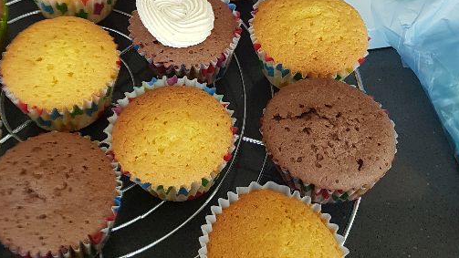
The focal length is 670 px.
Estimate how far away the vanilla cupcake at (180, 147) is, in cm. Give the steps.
Opposite edges: (107, 137), (237, 137)
Actual size ≈ 6.9 cm
Size in the image = 237 - 107 = 130 px
Distance = focal length * actual size / size in the image = 670 * 6.9 / 130 = 35.6 cm
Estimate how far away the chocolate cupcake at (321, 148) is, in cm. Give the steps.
Opposite edges: (262, 140), (397, 140)
Actual size ≈ 7.0 cm
Size in the image = 397 - 262 = 135 px
Distance = focal length * actual size / size in the image = 670 * 7.0 / 135 = 34.7 cm
